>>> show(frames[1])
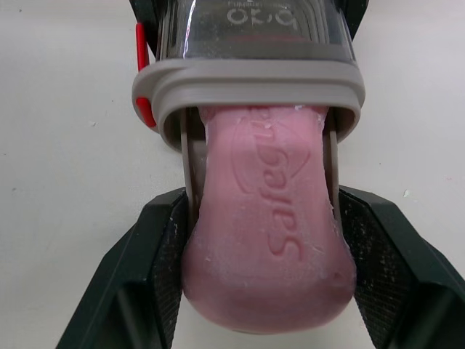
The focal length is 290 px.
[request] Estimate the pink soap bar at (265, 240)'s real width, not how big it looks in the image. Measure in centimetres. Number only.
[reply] 4
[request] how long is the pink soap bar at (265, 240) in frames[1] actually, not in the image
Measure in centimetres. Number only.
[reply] 6
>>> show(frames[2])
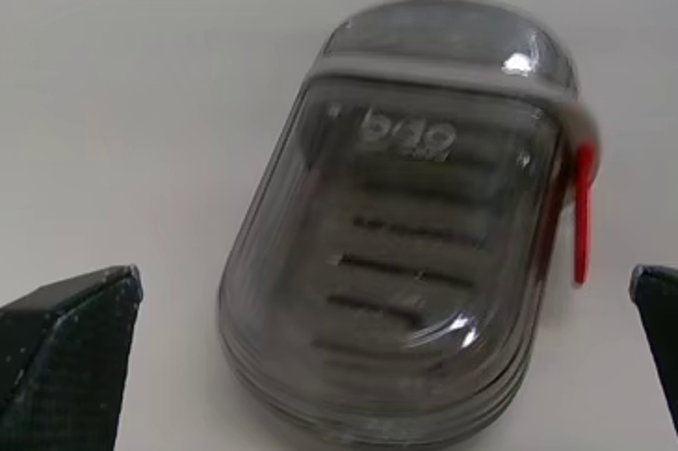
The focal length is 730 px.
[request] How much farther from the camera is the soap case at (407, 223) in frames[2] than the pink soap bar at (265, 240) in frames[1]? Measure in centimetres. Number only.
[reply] 8
